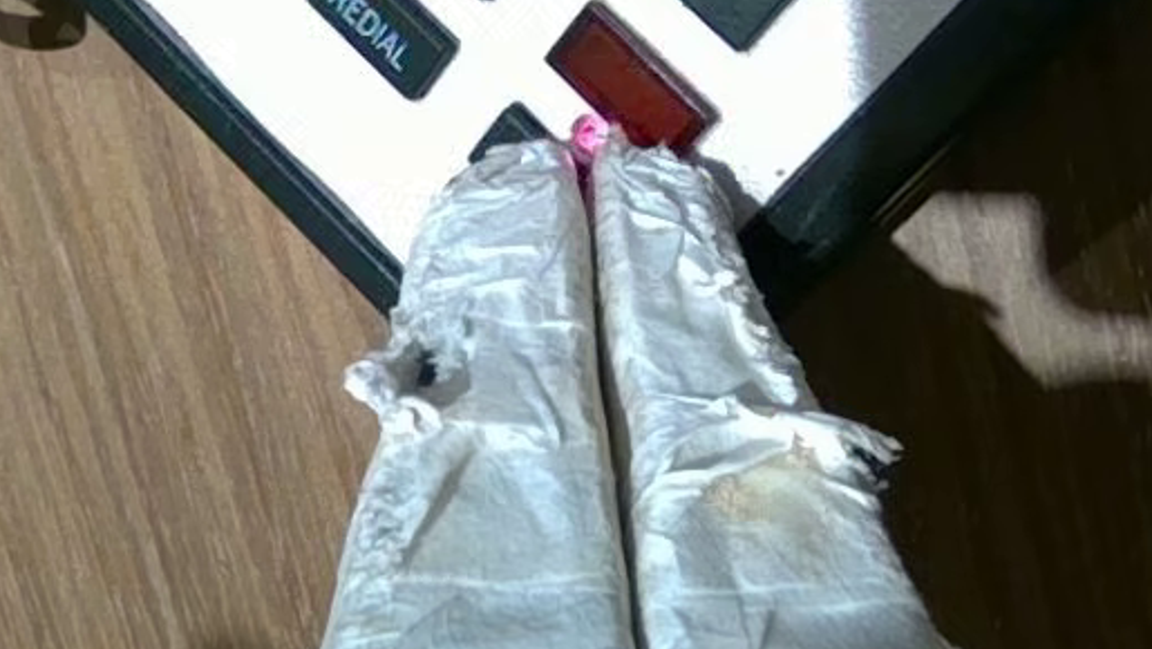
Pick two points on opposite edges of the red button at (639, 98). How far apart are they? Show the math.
Real size ≈ 1.4 cm
Edges: (568, 29), (687, 144)
Size in the image = √((687 − 568)² + (144 − 29)²) = 165 px
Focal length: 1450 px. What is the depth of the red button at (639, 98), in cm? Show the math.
Depth = focal length × real size / size in the image = 1450 × 1.4 / 165 = 12.3 cm
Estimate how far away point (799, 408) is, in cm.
9.3
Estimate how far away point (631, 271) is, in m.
0.10
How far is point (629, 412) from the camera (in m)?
0.10
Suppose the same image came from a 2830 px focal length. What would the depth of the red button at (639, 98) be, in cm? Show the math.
Depth = focal length × real size / size in the image = 2830 × 1.4 / 165 = 24.0 cm
